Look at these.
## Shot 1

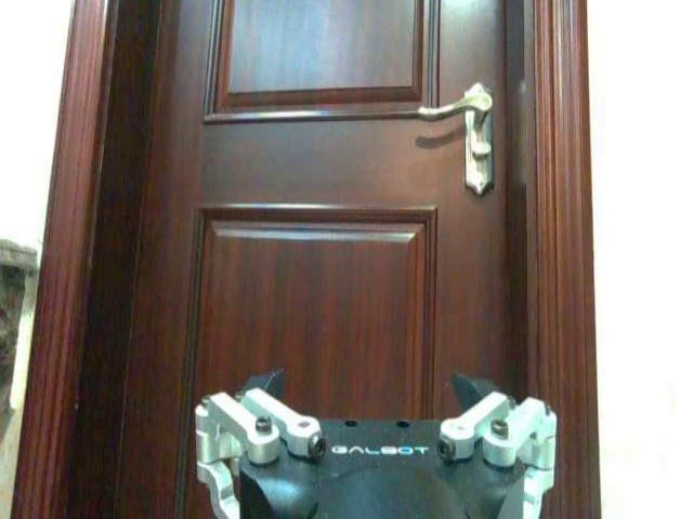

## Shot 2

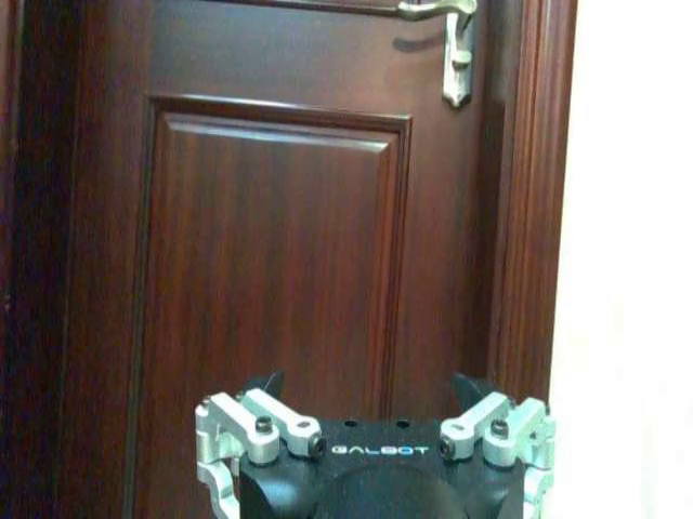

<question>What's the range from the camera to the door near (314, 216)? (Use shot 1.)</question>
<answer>roughly 628 millimetres</answer>
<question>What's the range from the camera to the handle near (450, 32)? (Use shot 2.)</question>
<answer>roughly 559 millimetres</answer>
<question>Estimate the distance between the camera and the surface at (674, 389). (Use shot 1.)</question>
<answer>roughly 435 millimetres</answer>
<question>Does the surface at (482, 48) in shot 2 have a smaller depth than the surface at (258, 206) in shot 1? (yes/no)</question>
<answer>yes</answer>
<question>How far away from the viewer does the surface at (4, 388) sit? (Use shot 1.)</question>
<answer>roughly 545 millimetres</answer>
